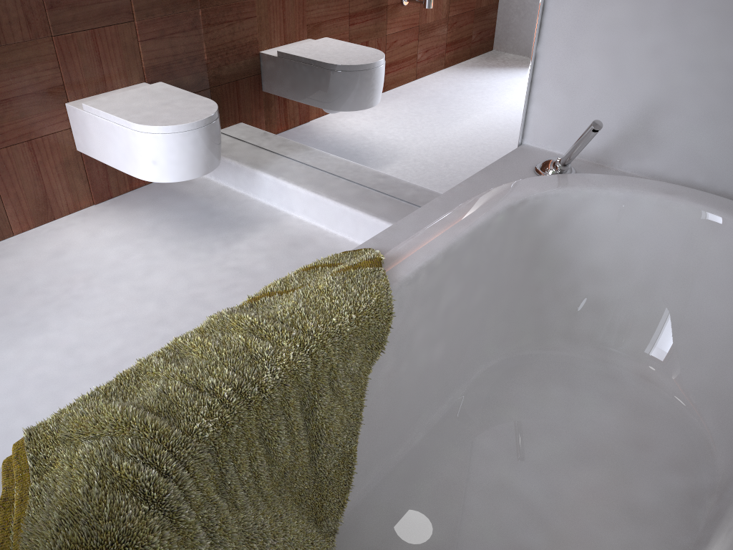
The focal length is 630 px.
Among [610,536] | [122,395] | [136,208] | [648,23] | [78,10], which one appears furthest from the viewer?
[136,208]

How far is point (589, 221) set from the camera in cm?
161

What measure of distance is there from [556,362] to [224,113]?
178 centimetres

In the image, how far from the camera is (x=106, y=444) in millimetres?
846

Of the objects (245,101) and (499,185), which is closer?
(499,185)

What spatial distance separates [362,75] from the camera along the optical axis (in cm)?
214

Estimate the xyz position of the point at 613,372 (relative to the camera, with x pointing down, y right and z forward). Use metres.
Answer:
(0.25, 0.63, 1.62)

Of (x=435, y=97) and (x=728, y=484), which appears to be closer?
(x=728, y=484)

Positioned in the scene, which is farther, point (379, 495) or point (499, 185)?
point (499, 185)

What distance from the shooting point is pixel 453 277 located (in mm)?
1387

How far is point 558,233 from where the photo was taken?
162 cm

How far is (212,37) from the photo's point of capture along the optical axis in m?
2.55

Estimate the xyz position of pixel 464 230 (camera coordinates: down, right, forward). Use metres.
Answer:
(-0.10, 0.22, 1.39)

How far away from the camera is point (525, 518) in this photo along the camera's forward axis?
126 cm

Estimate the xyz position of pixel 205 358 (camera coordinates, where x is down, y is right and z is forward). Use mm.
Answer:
(131, -252, 994)

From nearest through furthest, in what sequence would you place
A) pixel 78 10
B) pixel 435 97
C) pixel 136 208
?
pixel 435 97 < pixel 78 10 < pixel 136 208

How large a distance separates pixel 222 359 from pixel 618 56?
127cm

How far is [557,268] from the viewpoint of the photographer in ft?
5.43

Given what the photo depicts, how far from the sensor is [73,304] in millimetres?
1948

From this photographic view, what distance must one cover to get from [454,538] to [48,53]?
1989mm

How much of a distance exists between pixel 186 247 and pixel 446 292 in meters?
1.18

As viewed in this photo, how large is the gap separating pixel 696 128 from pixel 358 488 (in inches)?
46.8

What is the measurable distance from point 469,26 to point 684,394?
1.15 meters
